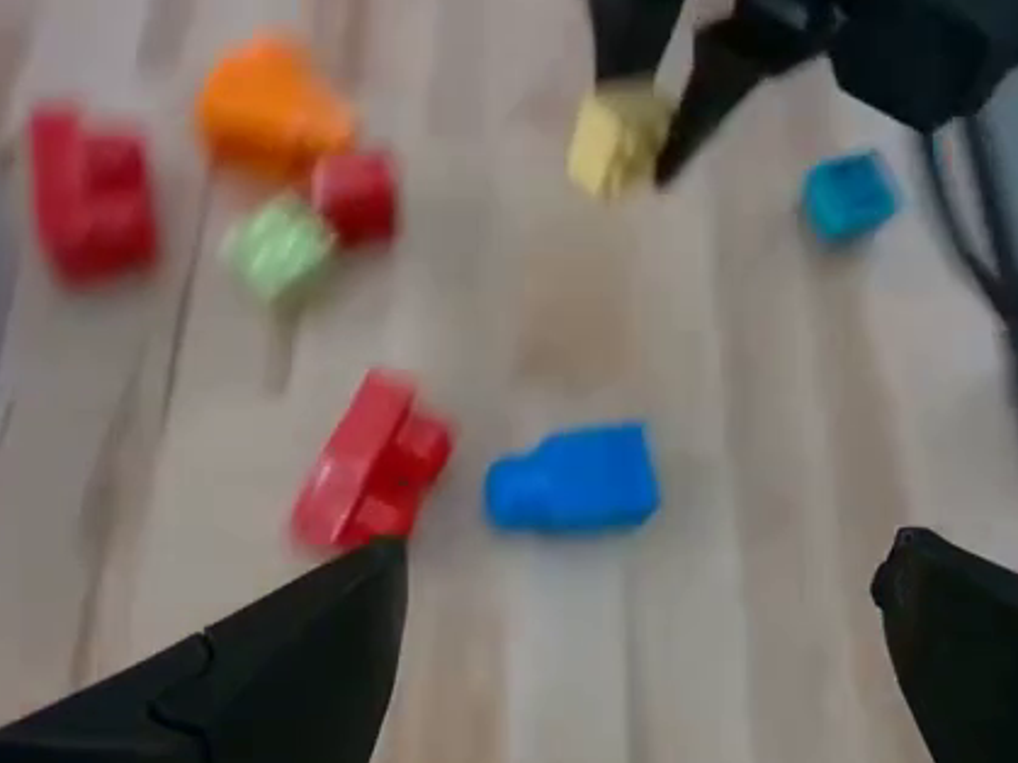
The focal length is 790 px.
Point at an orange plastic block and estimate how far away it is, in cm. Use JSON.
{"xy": [275, 115], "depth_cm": 31.8}
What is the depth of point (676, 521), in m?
0.313
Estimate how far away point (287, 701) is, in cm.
7.2
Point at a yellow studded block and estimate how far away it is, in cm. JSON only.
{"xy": [625, 115], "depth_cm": 27.1}
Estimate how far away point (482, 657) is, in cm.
28.3
